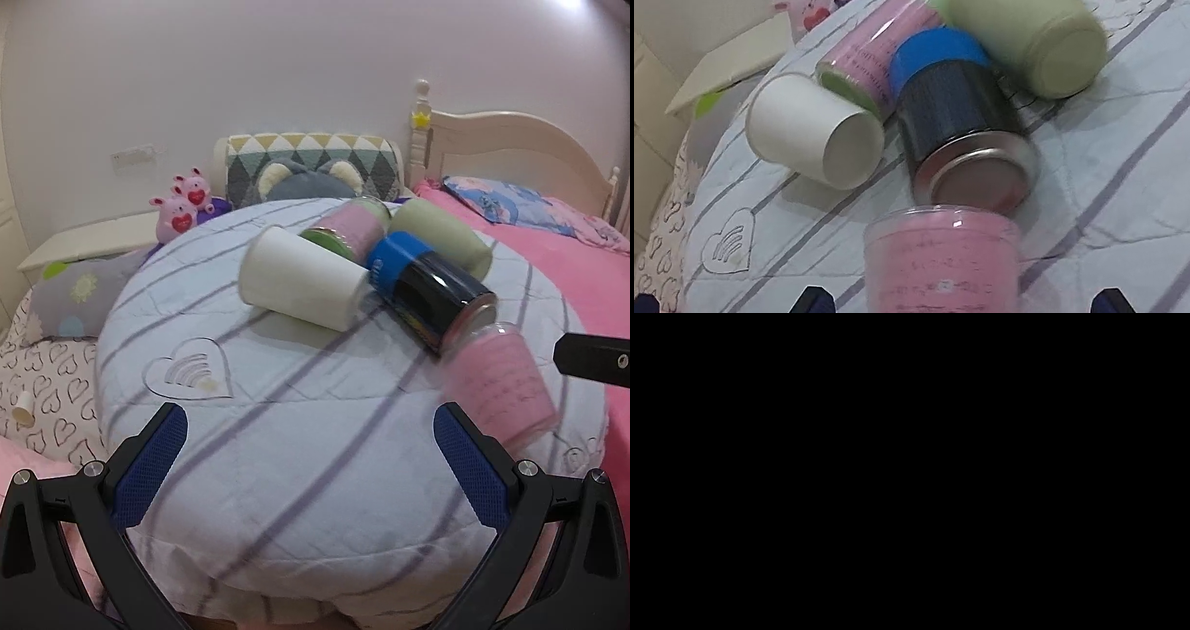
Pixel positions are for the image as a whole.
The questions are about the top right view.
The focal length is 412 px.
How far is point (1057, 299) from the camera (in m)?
0.179
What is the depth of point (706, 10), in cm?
139.8
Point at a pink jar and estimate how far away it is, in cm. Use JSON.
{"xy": [882, 44], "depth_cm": 26.9}
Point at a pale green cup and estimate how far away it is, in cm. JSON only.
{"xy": [1027, 25], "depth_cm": 21.9}
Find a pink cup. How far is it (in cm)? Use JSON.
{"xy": [941, 298], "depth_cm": 14.2}
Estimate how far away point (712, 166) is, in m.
0.374
